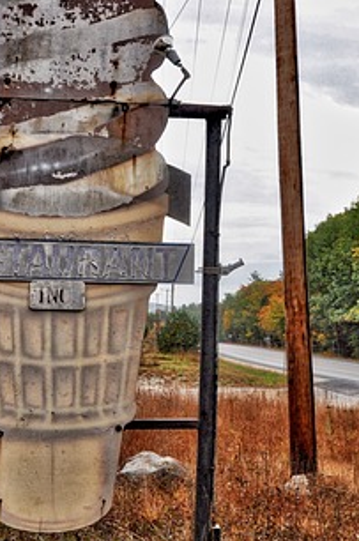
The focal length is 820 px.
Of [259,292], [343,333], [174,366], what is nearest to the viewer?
[174,366]

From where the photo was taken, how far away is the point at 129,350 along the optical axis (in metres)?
4.12

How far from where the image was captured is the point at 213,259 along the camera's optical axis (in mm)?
4227

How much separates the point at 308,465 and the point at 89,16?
16.8ft

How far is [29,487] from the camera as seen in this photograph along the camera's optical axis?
4.01m

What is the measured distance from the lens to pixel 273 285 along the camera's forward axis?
2769 inches

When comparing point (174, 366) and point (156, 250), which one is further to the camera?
point (174, 366)

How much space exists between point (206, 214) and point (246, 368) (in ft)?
97.4

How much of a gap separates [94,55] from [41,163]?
597 millimetres

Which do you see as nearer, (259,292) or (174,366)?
(174,366)

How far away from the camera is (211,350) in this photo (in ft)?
13.9

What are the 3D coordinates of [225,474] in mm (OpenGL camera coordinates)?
(409, -1790, -7531)

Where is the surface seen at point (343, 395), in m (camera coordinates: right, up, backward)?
(4.23, -3.16, -21.53)

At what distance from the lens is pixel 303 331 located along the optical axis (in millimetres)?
7655

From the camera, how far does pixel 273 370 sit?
34564 millimetres

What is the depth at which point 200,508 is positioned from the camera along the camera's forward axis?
4262 millimetres

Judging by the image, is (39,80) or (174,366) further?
(174,366)

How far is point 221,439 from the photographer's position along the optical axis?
1011cm

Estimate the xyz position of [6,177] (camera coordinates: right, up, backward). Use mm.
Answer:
(-823, 442, -3861)

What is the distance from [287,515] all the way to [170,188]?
2800 millimetres

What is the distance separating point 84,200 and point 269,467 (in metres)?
4.97

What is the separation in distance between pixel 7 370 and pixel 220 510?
265 centimetres

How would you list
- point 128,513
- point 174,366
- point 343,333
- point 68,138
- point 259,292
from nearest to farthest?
point 68,138 < point 128,513 < point 174,366 < point 343,333 < point 259,292
